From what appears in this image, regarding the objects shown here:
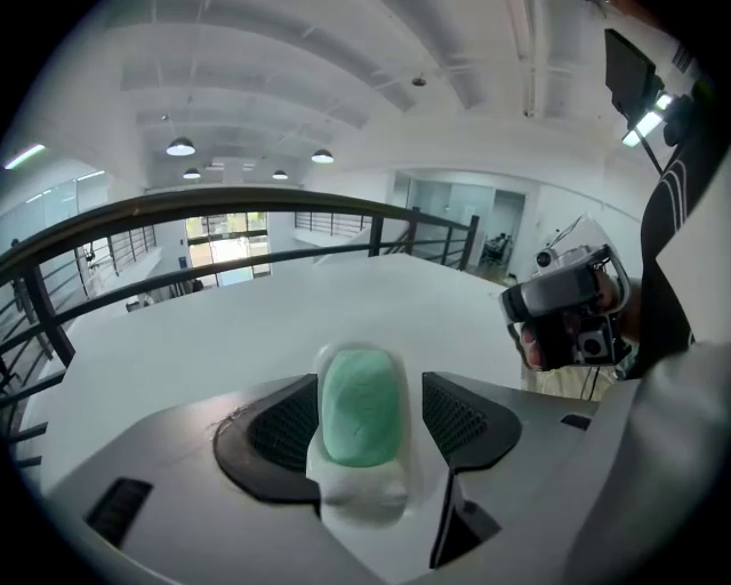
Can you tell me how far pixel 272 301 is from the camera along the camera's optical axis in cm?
42.8

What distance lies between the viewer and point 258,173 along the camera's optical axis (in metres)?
5.502

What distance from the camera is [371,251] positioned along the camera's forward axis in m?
1.121

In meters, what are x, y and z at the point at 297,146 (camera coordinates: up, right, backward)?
(5.544, -2.701, -5.234)

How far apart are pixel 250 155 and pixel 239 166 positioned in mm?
917

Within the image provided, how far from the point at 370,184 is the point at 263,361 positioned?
19.498ft

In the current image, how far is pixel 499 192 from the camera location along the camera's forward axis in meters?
4.726

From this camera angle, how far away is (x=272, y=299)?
0.435 meters

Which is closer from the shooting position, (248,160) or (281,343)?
(281,343)

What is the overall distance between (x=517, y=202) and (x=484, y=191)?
1.300 metres

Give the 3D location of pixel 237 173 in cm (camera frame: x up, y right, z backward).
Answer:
(420.4, -466.1, -456.9)

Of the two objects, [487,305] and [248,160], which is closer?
[487,305]

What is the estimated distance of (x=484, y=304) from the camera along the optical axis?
0.541m

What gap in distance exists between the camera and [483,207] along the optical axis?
4889 mm

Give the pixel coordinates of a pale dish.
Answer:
(363,504)

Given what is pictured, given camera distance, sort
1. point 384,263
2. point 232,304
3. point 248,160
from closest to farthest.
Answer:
1. point 232,304
2. point 384,263
3. point 248,160

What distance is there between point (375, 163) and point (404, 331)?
5799 mm

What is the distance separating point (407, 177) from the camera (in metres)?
5.799
